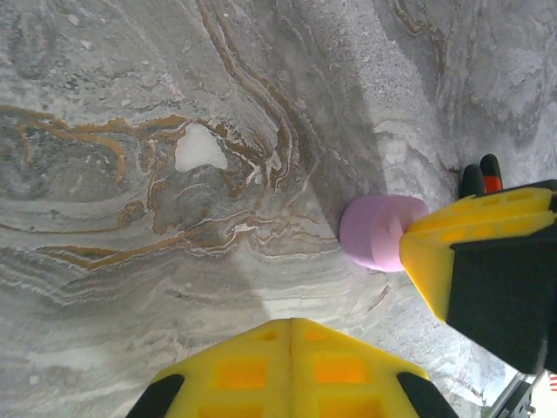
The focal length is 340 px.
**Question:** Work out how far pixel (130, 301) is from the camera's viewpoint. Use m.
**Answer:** Along the camera's viewing axis, pixel (130, 301) is 0.117 meters out.

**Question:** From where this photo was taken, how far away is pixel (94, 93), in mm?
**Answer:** Relative to the camera, pixel (94, 93) sits at a depth of 105 millimeters.

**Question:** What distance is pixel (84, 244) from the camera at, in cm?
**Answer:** Along the camera's viewing axis, pixel (84, 244) is 10.7 centimeters out.

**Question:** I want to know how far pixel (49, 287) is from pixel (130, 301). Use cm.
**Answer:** Measured point to point, pixel (49, 287) and pixel (130, 301) are 2.5 centimeters apart.

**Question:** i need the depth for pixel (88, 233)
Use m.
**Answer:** Relative to the camera, pixel (88, 233) sits at a depth of 0.107 meters.

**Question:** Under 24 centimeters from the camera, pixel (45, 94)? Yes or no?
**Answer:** Yes.

